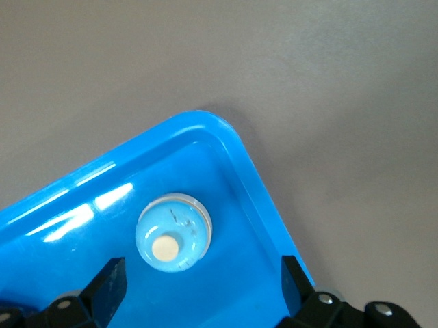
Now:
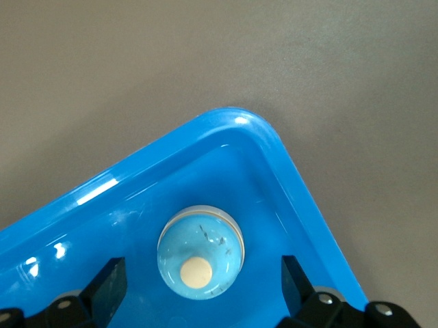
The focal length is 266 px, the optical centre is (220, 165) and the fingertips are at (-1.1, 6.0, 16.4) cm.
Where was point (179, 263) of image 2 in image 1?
[152, 241]
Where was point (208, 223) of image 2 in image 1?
[178, 208]
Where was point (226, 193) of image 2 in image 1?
[197, 183]
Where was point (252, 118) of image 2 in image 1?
[217, 121]
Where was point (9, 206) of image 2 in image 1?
[11, 189]
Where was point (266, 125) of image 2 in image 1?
[229, 127]
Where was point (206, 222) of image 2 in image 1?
[176, 207]
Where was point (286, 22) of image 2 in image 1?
[254, 35]
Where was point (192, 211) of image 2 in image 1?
[166, 198]
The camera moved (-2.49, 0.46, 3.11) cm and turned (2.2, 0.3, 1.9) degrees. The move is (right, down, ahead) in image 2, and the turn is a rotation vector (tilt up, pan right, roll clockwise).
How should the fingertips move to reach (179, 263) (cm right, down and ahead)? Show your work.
Same point in image 1: (152, 241)
Lens distortion: small
Corrected for the turn = (152, 241) rotated by (-2.2, -0.3, -1.9) degrees = (152, 255)
Disparity in x = 152 - 179 = -27 px
Pixels from centre = 152 - 220 = -68 px
Depth = (focal length · move right - pixels from centre · move ahead) / disparity = (266 · (-2.49) - (-68) · 3.11) / (-27) = (-662.34 - (-211.48)) / (-27) = -450.86 / (-27) = 16.7 cm
Right of the camera = (x - centre x) · depth / focal length = (179 - 220) · 16.7 / 266 = -2.6 cm
Down from the camera = (y - centre y) · depth / focal length = (263 - 165) · 16.7 / 266 = 6.2 cm
From the fingertips = (right, down, depth) - fingertips = (-2.6, 6.2, 16.7) - (-1.1, 6.0, 16.4) = (-1.5, 0.2, 0.3) cm
Would the fingertips close on that exact spot? yes
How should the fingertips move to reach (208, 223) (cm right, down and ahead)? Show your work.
Same point in image 1: (178, 208)
Lens distortion: small
Corrected for the turn = (178, 208) rotated by (-2.2, -0.3, -1.9) degrees = (178, 220)
Disparity in x = 178 - 208 = -30 px
Pixels from centre = 178 - 220 = -42 px
Depth = (focal length · move right - pixels from centre · move ahead) / disparity = (266 · (-2.49) - (-42) · 3.11) / (-30) = (-662.34 - (-130.62)) / (-30) = -531.72 / (-30) = 17.7 cm
Right of the camera = (x - centre x) · depth / focal length = (208 - 220) · 17.7 / 266 = -0.8 cm
Down from the camera = (y - centre y) · depth / focal length = (223 - 165) · 17.7 / 266 = 3.9 cm
From the fingertips = (right, down, depth) - fingertips = (-0.8, 3.9, 17.7) - (-1.1, 6.0, 16.4) = (0.3, -2.1, 1.3) cm
Would the fingertips close on that exact spot? no
